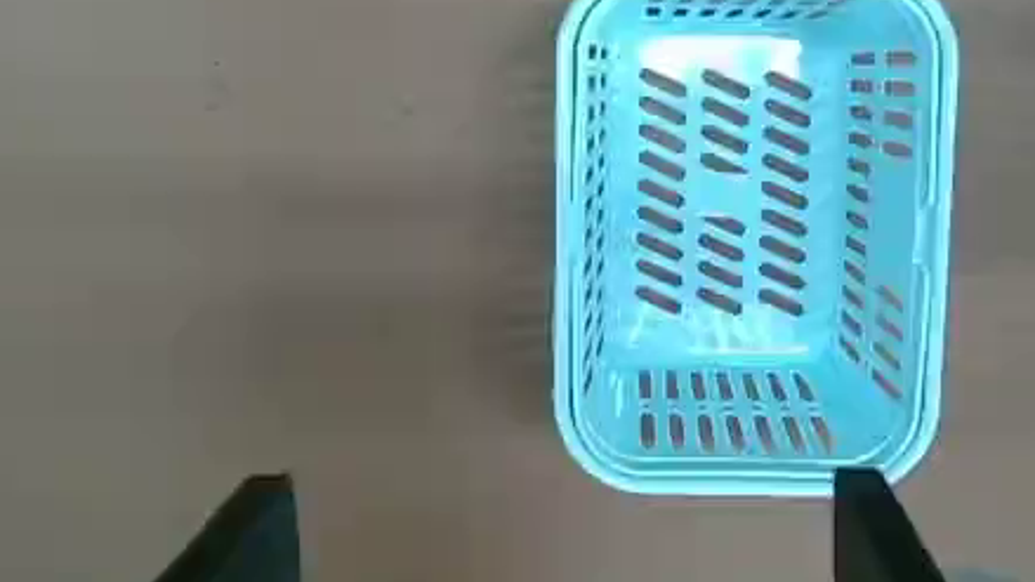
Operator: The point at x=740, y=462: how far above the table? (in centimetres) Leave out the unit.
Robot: 14.1
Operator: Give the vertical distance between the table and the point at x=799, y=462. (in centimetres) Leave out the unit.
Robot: 13.7
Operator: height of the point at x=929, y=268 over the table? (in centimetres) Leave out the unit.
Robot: 14.6
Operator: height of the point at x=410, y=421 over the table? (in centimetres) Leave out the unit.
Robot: 0.0
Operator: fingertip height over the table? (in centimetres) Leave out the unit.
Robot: 45.6
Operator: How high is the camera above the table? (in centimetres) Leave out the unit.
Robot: 60.7
